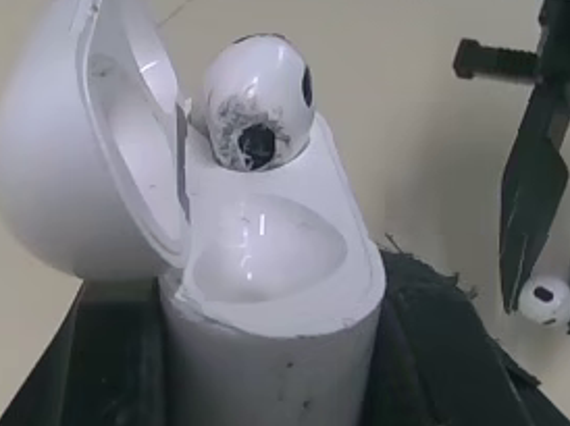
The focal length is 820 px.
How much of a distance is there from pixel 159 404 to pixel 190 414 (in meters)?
0.011

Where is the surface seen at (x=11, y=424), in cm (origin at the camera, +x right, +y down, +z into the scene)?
(-2.2, 1.7, 6.3)

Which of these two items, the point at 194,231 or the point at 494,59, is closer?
the point at 194,231

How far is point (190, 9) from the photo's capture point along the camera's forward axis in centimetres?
49.8

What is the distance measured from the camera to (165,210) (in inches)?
2.90

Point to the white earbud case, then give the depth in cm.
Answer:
(238, 306), 7.0 cm

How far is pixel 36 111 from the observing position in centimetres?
6.5

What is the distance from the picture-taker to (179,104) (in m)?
0.087

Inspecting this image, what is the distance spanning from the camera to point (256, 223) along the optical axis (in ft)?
0.253

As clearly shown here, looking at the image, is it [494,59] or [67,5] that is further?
[494,59]

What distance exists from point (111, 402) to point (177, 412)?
0.015 meters

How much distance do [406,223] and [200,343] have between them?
24.9cm

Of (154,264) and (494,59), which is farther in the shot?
(494,59)

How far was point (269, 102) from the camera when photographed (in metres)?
0.082

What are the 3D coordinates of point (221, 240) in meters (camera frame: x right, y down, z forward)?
(-0.006, 0.003, 0.075)

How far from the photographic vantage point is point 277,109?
0.271 feet

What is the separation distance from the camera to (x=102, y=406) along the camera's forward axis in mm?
62
